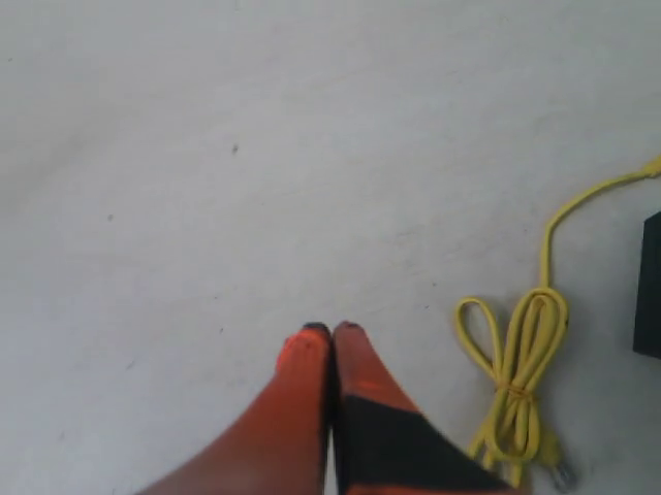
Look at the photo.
Prompt: In this image, how far are the gripper's fingertips from the box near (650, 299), in cm? No need to be exact.
Response: 24cm

Prompt: How far do the fingertips need to slide left or right to match up with the coil, in cm? No need to be exact.
Response: 10cm right

Prompt: What distance along the pointing axis separates the jaws from the coil, in cm? No need to be exact.
Response: 13cm

